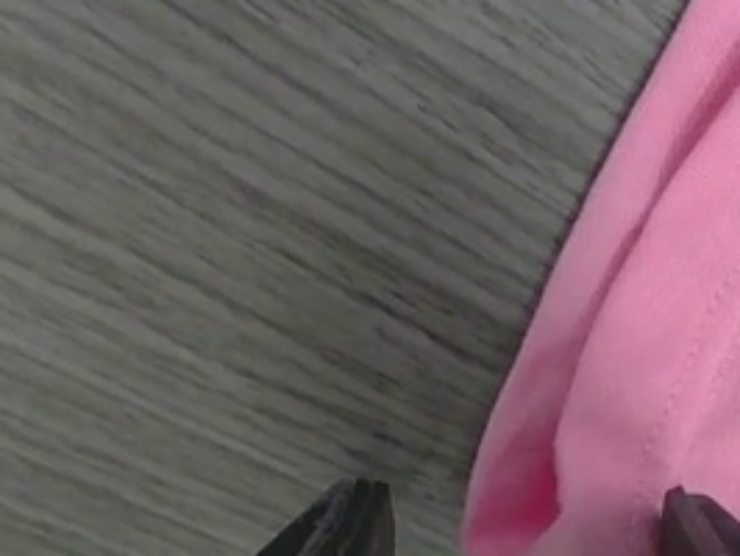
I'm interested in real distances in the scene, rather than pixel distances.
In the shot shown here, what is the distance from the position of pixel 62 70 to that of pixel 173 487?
0.056 metres

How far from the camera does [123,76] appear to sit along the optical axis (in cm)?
14.3

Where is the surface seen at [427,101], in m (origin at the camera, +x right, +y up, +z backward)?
(0.008, 0.023, -0.145)

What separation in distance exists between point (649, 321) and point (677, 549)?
0.038 metres

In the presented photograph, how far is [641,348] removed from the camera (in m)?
0.151

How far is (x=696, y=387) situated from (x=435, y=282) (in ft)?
0.133

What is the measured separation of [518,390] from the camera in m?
0.152

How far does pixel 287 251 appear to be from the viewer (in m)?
0.148

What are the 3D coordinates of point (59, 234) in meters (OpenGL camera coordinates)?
(-0.038, 0.005, -0.146)

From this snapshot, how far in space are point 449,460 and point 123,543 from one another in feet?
0.152

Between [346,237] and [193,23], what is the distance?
0.105 ft

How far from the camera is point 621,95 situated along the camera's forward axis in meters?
0.147

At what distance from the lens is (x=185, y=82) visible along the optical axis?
0.143 metres

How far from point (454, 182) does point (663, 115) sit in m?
0.030

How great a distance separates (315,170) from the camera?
14.6cm

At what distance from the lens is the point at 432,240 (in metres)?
0.149

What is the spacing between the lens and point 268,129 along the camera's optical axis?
0.145m

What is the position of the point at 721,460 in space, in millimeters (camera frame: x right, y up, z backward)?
(51, -27, -153)
